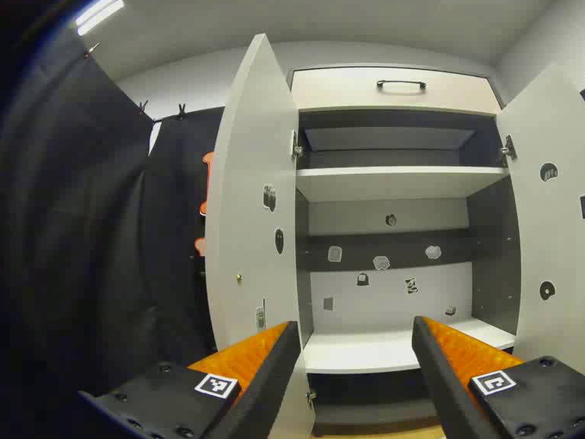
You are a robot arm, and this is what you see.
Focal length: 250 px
Estimate the camera's range to the dark handle. Use a full sentence. (Use "skip" if it's out of view.)
The range from the camera to the dark handle is 48.1 cm.

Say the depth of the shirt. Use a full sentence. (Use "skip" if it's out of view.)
skip

